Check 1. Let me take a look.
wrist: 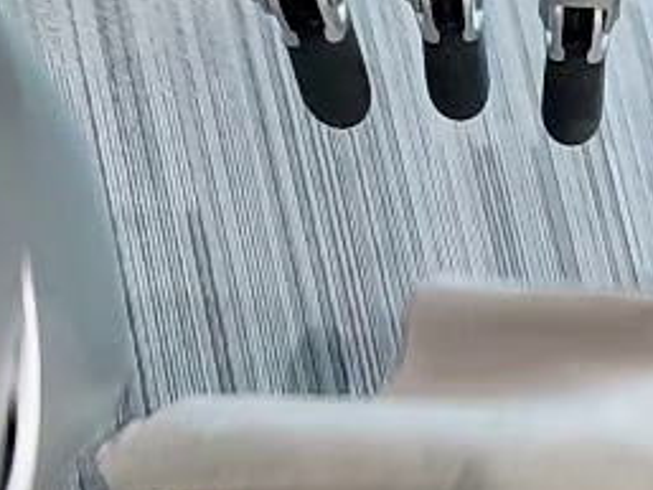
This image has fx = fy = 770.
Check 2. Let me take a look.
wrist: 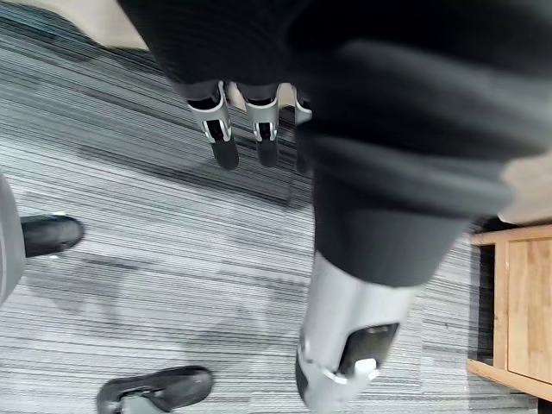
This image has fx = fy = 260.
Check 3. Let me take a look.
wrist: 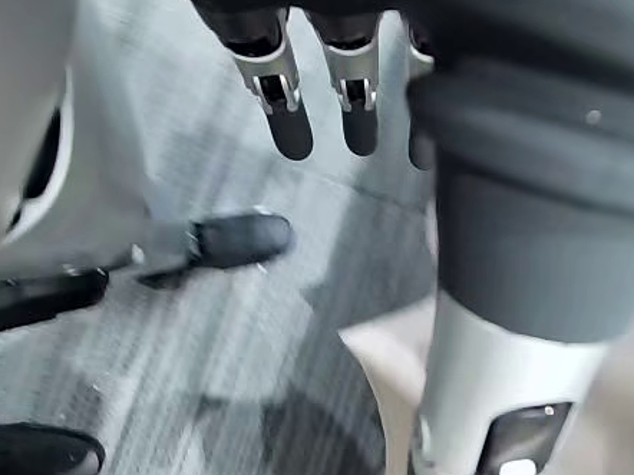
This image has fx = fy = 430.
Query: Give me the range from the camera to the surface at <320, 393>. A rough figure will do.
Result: About 59 centimeters
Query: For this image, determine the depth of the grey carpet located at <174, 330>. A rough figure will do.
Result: About 57 centimeters
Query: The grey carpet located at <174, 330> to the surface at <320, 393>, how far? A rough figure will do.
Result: About 21 centimeters
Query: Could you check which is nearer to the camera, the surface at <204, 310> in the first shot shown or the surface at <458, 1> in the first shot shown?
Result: The surface at <458, 1> in the first shot shown
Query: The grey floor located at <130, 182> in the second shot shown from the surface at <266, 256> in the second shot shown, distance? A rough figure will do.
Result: About 32 centimeters
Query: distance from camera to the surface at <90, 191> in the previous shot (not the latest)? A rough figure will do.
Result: About 49 centimeters
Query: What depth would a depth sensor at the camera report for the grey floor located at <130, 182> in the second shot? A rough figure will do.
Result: About 52 centimeters
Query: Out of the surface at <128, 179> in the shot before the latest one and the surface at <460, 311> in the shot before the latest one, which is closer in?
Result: The surface at <128, 179> in the shot before the latest one
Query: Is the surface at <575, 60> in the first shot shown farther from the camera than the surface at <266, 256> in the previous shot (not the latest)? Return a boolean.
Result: False
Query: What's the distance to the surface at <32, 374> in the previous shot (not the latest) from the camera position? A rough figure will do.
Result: About 43 centimeters
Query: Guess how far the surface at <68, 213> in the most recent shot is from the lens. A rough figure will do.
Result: About 20 centimeters
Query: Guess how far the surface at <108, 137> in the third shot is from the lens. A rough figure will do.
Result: About 21 centimeters
